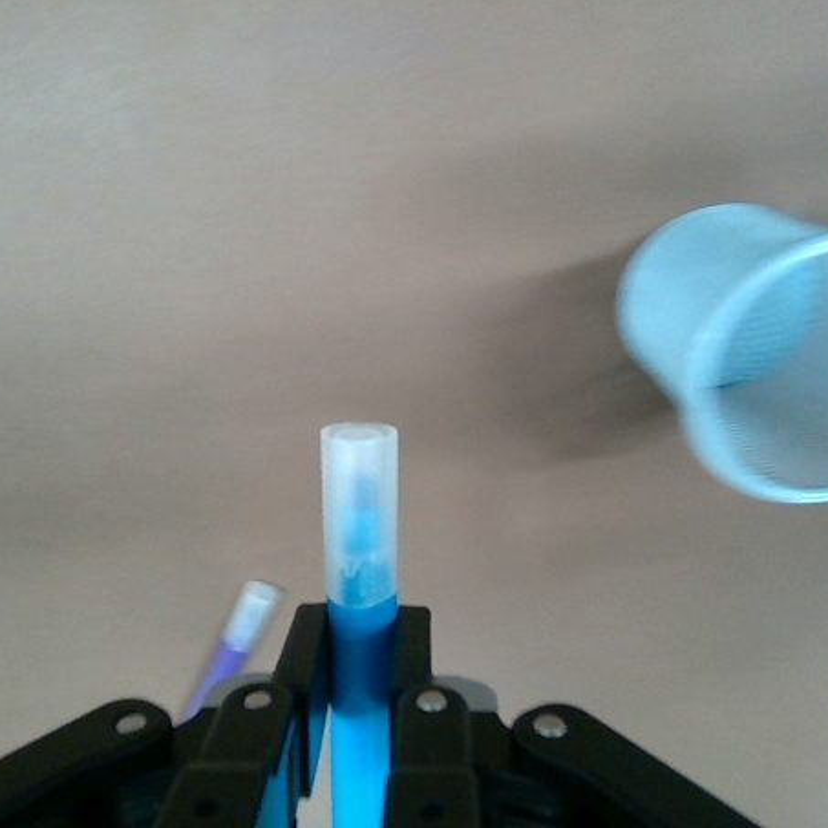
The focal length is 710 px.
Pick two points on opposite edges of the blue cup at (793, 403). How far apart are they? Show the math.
Real size ≈ 8.7 cm
Endpoints: (777, 501), (823, 228)
Size in the image = sqrt((823 - 777)^2 + (501 - 228)^2) = 277 px
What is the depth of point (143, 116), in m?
0.286
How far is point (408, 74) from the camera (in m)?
0.278
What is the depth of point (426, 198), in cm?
29.5
